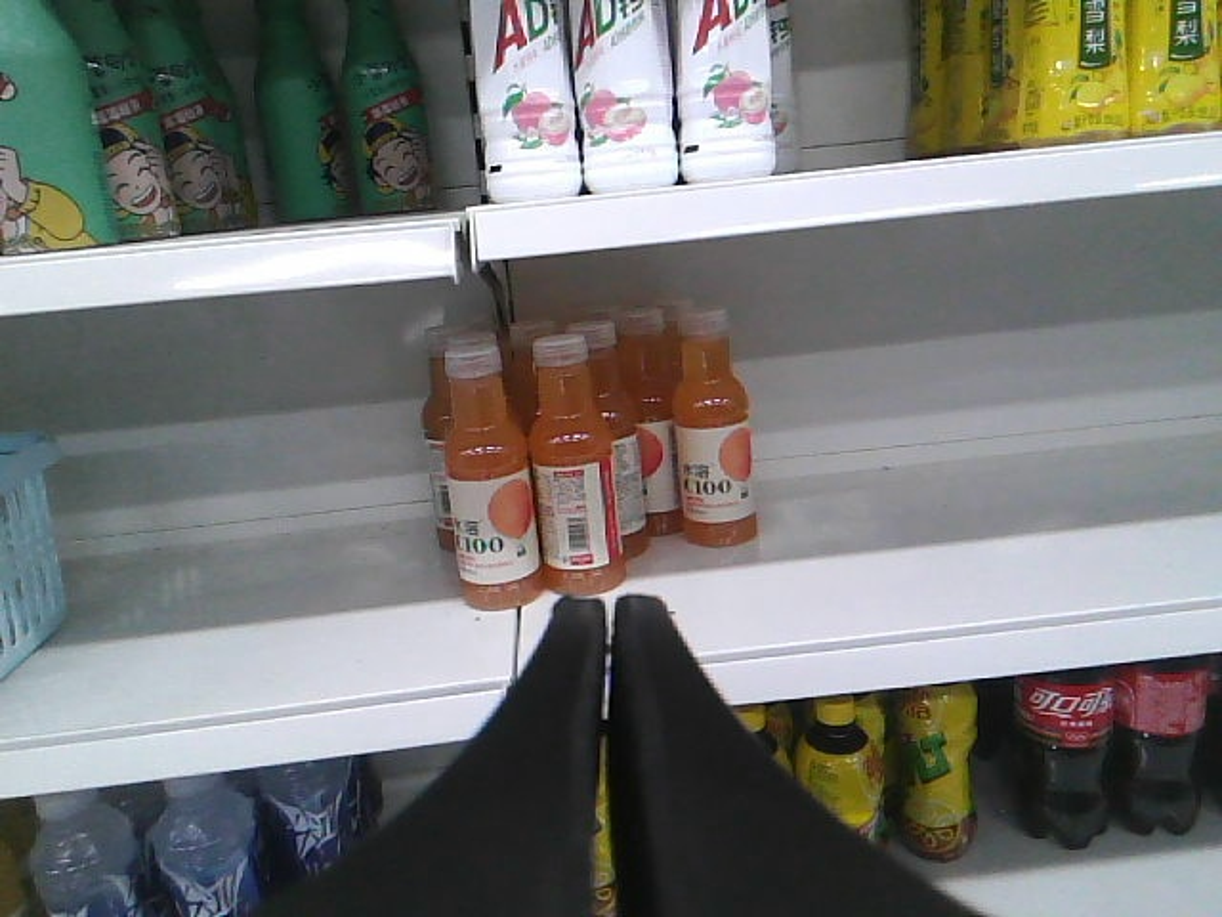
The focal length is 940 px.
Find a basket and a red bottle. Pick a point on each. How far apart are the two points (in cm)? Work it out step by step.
Basket: pixel (31, 583), depth ≈ 70.7 cm
Red bottle: pixel (1062, 707), depth ≈ 79.3 cm
Gap in the image plane ≈ 81.4 cm
Depth gap = 79.3 - 70.7 = 8.6 cm
Total distance = √(gap in the image plane² + depth gap²) = √(81.4² + 8.6²) = 81.9 cm
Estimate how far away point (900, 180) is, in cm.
53.0
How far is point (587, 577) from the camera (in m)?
0.72
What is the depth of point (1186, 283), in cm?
92.1
